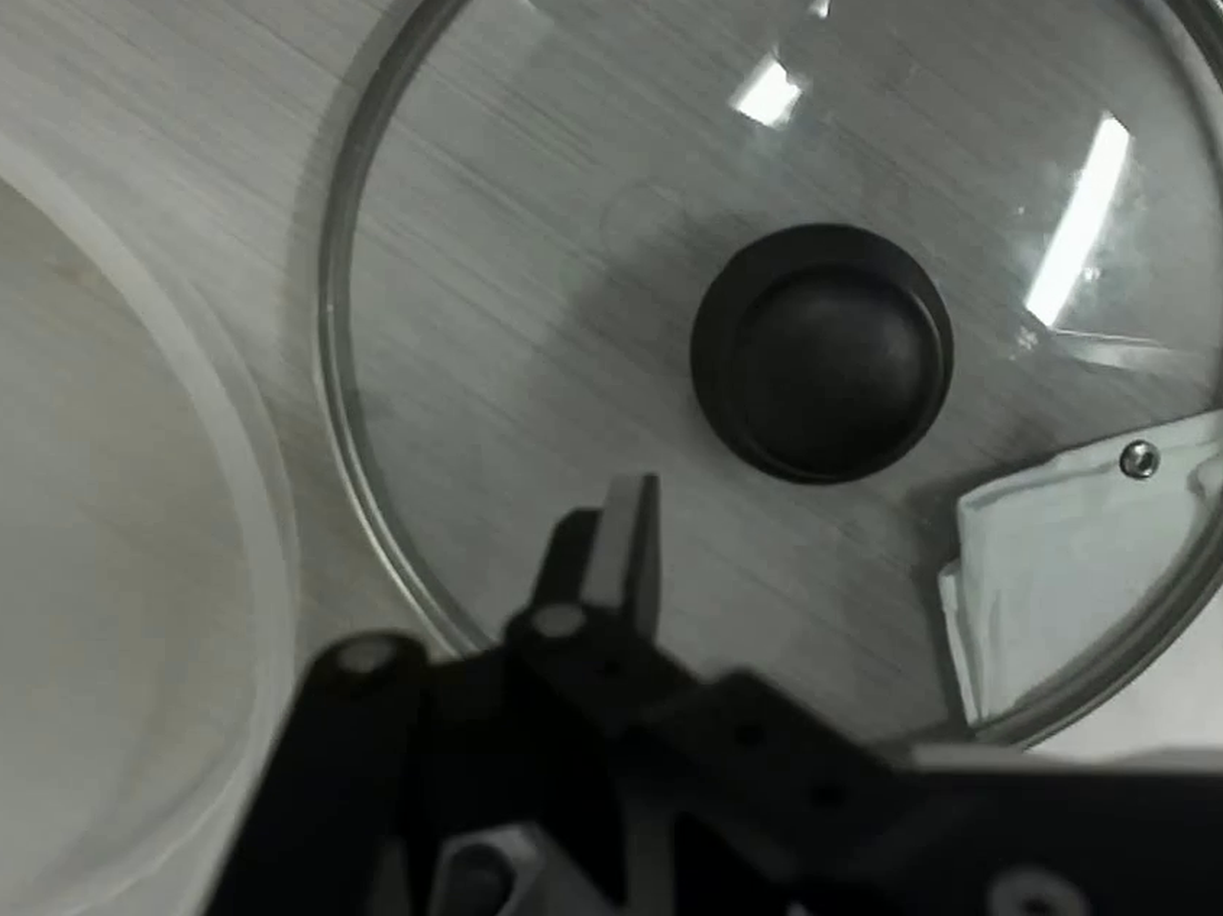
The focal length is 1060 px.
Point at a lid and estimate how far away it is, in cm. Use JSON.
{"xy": [818, 190], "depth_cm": 26.7}
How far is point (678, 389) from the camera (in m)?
0.28
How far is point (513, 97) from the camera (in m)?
0.26
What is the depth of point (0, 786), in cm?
29.2
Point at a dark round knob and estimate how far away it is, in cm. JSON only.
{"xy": [824, 320], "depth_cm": 21.7}
